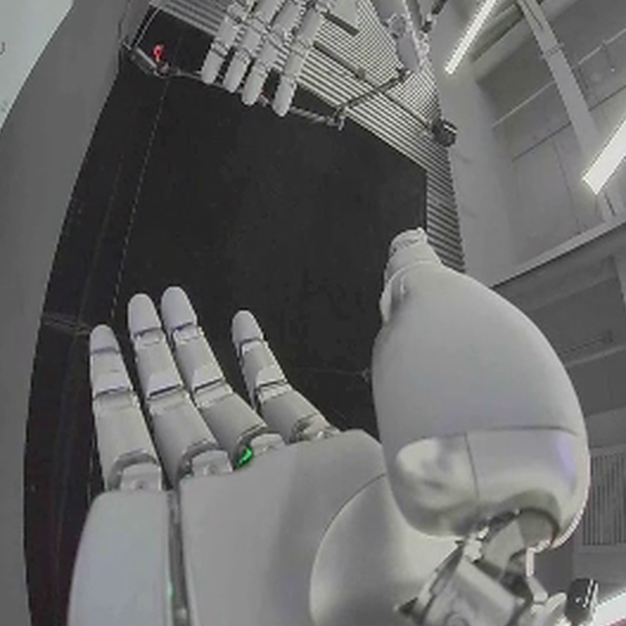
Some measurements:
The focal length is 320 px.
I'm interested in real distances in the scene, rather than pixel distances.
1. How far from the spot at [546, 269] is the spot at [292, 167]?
1679 millimetres
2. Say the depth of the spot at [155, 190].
814 millimetres
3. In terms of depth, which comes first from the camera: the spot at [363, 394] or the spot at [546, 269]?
The spot at [363, 394]
